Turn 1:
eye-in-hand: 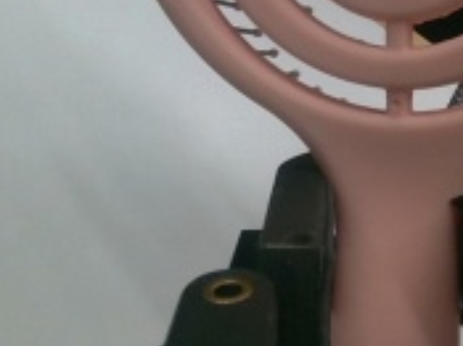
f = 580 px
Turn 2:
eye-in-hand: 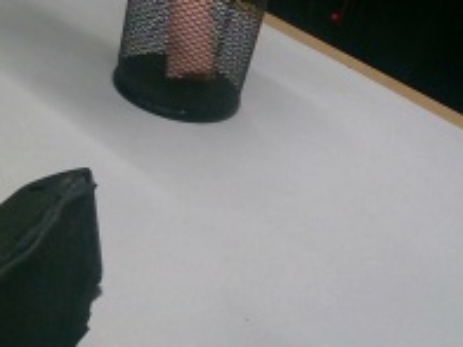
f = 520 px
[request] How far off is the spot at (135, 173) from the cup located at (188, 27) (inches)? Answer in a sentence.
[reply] They're about 3.4 in apart.
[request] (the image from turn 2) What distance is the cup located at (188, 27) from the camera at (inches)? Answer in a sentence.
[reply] Its depth is about 11.0 in.
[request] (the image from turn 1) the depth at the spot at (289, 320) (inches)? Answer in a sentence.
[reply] The spot at (289, 320) sits about 2.7 in away.
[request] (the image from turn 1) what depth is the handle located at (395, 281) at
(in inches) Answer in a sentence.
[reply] That's 3.0 in.
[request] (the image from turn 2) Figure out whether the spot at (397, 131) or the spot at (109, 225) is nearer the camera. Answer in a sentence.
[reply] I'd say the spot at (109, 225).
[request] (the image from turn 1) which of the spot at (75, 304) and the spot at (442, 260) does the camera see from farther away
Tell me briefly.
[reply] The spot at (75, 304), by depth.
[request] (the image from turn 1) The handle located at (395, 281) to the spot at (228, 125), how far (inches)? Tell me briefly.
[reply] ~9.6 in
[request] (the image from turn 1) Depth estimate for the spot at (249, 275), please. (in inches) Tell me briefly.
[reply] Approximately 2.7 in.
